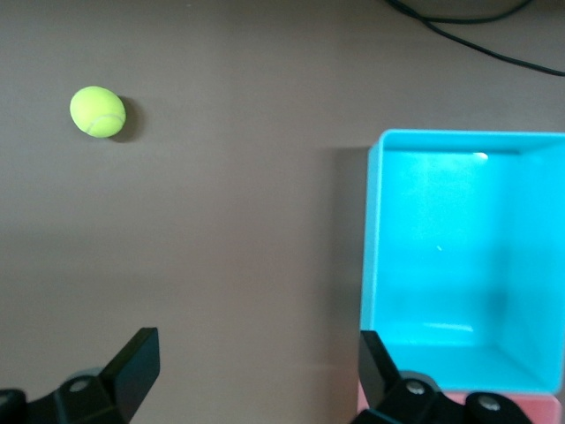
Operator: Must the end effector translate rightward to align with the bin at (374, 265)? (yes/no)
Robot: Yes.
Operator: Relative to the gripper, is the ball on the left? (yes/no)
Robot: Yes.
Operator: Along the approach direction, how far must the gripper still advance to reach the bin?
Robot: 9.6 inches.
Operator: The ball — how far ahead of the fingertips along the approach axis?
Robot: 12.0 inches.
Operator: State the up/down offset of the ball from the gripper's pointing line in the gripper frame.
Robot: Up: 6.2 inches.
